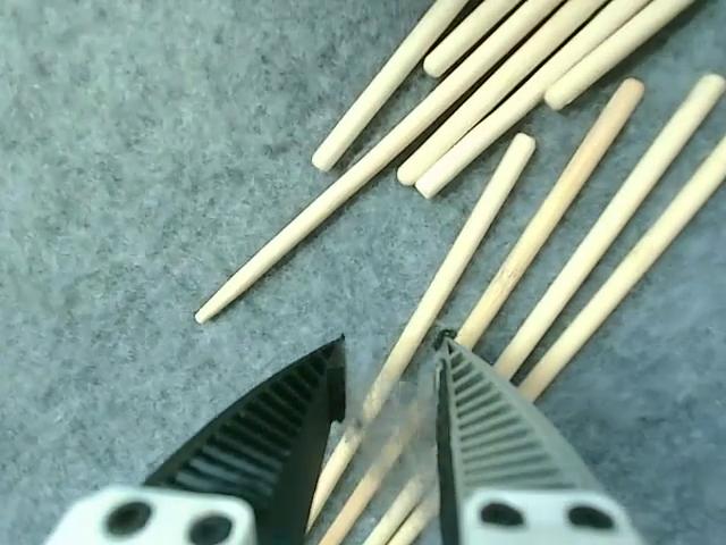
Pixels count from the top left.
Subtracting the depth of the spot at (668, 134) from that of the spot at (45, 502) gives 0.076 metres.
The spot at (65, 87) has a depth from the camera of 0.146 metres.
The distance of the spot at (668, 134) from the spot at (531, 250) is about 0.039 metres.
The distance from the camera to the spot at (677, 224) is 0.121 metres.
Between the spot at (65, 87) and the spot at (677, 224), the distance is 0.166 metres.
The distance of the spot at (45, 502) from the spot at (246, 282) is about 0.127 metres.
